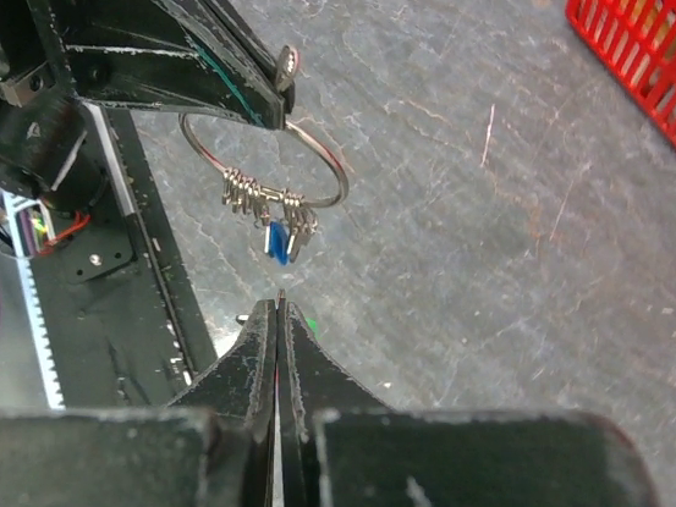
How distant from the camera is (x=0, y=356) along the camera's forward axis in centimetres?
46.4

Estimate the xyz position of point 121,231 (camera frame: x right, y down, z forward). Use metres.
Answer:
(-0.210, -0.021, 0.492)

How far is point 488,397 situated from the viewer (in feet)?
1.424

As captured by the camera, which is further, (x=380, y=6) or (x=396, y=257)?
(x=380, y=6)

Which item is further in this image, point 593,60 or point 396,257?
point 593,60

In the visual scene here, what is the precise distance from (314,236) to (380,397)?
154mm

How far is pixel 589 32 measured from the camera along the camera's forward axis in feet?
1.689

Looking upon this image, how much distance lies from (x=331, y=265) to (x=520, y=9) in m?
0.334

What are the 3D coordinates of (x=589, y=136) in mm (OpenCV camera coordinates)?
(229, -107, 504)

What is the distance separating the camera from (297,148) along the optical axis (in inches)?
20.40

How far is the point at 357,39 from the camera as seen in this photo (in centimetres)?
55.8

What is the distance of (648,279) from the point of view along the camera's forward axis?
45.8 cm

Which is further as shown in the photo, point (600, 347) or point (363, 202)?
point (363, 202)

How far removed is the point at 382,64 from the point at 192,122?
0.205 m

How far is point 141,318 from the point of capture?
0.467 metres

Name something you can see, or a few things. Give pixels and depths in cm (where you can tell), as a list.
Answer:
- blue-headed key [276,243]: 31.6 cm
- thin silvery ring [319,148]

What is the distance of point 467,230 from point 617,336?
144 millimetres

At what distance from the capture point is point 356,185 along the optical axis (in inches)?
19.76
